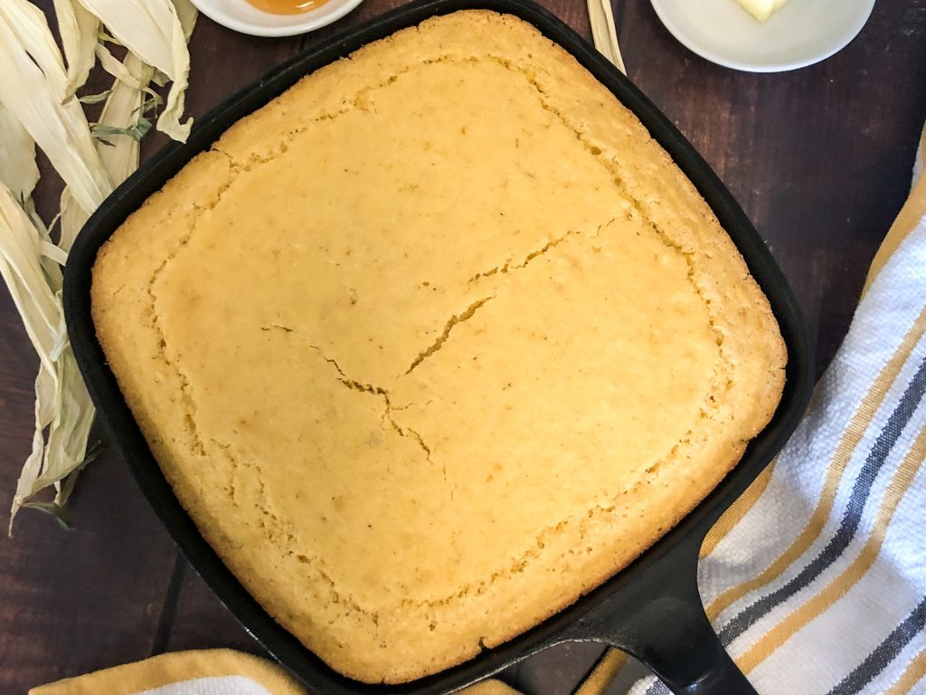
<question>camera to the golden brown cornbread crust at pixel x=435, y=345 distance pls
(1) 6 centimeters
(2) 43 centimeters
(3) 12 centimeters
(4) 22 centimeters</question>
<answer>(2) 43 centimeters</answer>
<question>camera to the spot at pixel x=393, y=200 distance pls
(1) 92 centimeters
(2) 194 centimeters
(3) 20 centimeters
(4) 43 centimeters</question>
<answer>(4) 43 centimeters</answer>
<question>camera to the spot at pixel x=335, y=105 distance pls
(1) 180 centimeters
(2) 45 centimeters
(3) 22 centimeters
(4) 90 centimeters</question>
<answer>(2) 45 centimeters</answer>
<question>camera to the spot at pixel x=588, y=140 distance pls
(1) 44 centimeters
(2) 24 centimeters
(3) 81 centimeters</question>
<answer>(1) 44 centimeters</answer>
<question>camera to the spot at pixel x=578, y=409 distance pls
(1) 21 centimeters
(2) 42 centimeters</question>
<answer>(2) 42 centimeters</answer>
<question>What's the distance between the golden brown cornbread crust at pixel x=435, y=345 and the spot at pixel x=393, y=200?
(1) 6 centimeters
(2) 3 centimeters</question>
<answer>(1) 6 centimeters</answer>
